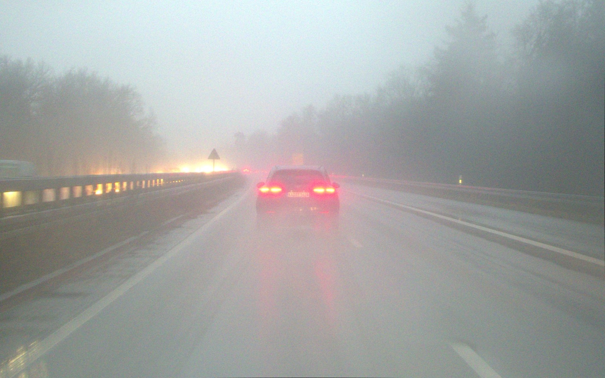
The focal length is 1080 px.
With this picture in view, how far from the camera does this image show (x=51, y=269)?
14244mm

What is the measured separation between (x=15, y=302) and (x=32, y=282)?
126 cm

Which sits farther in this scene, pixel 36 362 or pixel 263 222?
pixel 263 222

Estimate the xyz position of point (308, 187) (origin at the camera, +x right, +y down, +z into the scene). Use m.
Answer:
(0.16, 0.05, 22.69)

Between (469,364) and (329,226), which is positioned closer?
(469,364)

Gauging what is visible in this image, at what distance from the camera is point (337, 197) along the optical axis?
2277cm

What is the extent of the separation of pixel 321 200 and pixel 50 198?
6090 mm

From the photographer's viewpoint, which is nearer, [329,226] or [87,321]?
[87,321]

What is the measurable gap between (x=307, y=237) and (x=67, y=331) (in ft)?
42.1

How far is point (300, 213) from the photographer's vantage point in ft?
74.6

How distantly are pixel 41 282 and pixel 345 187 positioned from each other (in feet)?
34.1

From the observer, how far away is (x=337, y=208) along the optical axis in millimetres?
22698

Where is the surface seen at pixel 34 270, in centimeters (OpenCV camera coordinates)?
(-351, 111, 1426)

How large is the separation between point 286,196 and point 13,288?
10.9m

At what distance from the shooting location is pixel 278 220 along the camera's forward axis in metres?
22.6

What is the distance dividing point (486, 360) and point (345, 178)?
14253mm

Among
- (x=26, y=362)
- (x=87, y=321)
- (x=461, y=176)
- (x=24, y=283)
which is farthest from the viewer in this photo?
(x=461, y=176)

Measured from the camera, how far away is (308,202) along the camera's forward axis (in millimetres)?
22714

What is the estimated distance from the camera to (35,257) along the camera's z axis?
15.1 m

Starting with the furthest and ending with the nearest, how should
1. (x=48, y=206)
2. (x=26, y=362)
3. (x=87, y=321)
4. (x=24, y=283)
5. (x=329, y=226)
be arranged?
1. (x=329, y=226)
2. (x=48, y=206)
3. (x=24, y=283)
4. (x=87, y=321)
5. (x=26, y=362)

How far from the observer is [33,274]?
13.7m

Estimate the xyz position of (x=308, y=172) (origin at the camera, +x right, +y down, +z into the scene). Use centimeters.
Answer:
(16, -26, 2275)

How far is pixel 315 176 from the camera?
897 inches
